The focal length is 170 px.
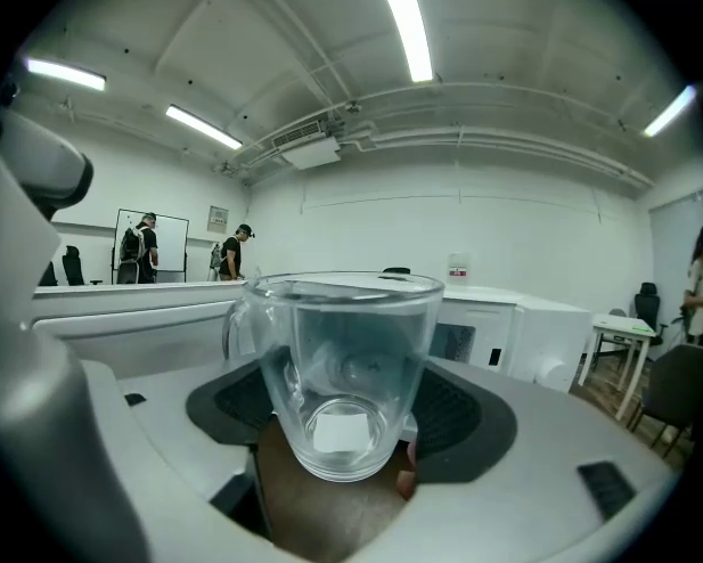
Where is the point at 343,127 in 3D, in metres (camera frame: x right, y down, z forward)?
(-0.103, -2.187, 1.926)

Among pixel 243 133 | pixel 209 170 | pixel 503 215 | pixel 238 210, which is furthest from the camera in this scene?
pixel 238 210

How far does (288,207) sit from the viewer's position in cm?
303.9

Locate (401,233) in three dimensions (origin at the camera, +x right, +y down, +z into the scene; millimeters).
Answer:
(686, -658, 2249)

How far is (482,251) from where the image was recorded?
184.1 centimetres

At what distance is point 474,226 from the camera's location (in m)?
1.864

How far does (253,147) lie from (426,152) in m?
2.988

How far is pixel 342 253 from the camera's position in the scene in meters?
2.609

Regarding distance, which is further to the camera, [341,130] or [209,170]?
[209,170]

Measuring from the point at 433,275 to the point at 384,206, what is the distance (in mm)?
1176

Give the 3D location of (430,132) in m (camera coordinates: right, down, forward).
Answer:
(0.935, -1.729, 1.520)

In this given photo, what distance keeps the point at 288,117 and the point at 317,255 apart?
2349 mm

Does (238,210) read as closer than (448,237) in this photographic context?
No

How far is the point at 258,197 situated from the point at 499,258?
182.22 inches

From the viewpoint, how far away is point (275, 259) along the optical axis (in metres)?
3.174

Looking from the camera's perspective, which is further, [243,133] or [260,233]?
[260,233]

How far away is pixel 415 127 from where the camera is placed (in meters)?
1.768

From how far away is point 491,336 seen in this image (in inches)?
6.65

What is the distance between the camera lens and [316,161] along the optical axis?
2.436 meters

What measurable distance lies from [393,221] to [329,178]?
1404mm

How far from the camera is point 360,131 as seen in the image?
71.49 inches

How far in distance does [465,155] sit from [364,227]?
1838mm

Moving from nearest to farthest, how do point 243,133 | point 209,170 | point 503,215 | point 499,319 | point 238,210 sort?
1. point 499,319
2. point 503,215
3. point 243,133
4. point 209,170
5. point 238,210
